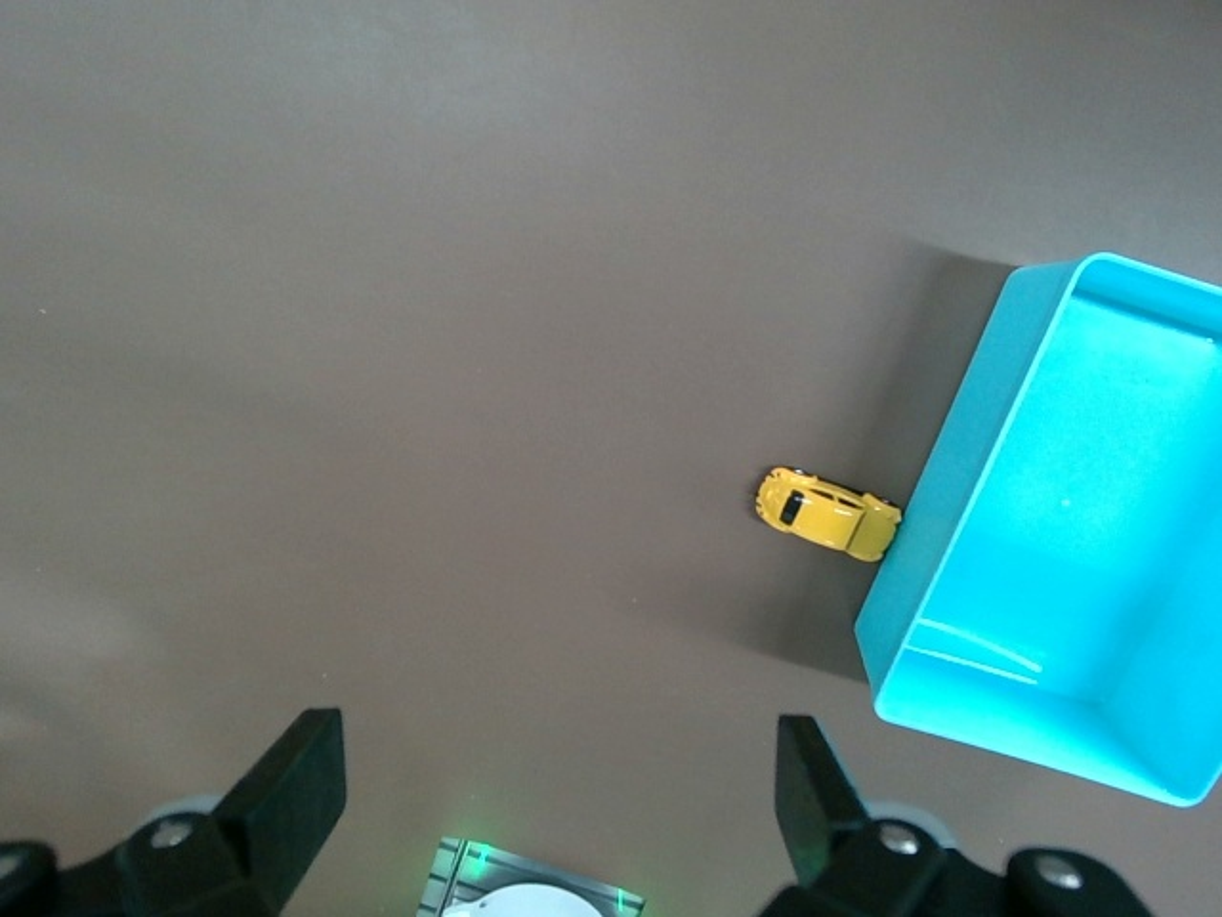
Would you mind estimating how wide the car is? Report lengths in centimetres. Round it.
5 cm

Could you tell me how long the car is in the real world? Report lengths in centimetres. Round it.
11 cm

The car at (x=825, y=512) from the bin at (x=1070, y=554), distance? Report lengths in centimetres. Round it.
21 cm

